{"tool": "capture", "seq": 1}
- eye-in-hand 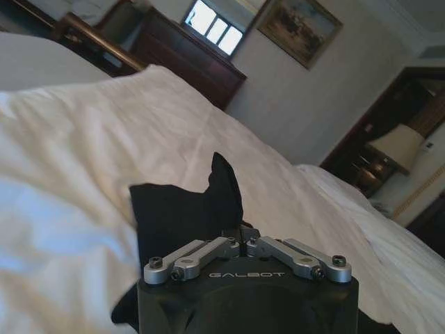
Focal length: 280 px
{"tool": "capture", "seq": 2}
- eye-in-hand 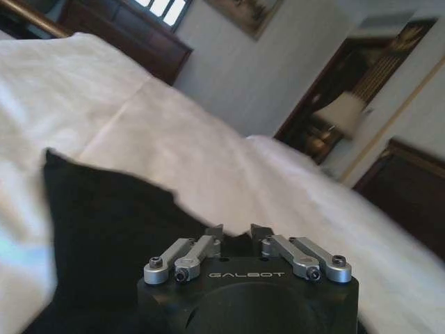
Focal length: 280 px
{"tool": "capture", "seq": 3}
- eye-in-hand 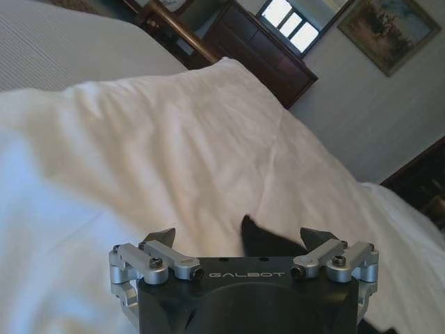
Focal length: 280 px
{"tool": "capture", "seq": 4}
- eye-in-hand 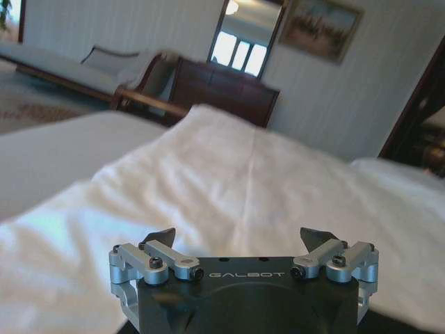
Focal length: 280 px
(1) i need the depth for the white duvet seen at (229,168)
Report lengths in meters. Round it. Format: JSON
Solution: {"result_m": 0.7}
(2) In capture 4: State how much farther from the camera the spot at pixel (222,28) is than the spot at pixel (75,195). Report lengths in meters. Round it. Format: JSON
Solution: {"result_m": 2.8}
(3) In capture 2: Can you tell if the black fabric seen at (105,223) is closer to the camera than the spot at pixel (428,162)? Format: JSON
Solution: {"result": true}
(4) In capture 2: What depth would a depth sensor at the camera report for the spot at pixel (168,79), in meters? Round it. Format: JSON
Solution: {"result_m": 2.8}
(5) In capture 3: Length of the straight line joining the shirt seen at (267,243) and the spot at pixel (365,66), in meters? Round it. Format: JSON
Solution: {"result_m": 3.3}
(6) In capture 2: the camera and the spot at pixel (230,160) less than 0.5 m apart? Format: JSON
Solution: {"result": false}
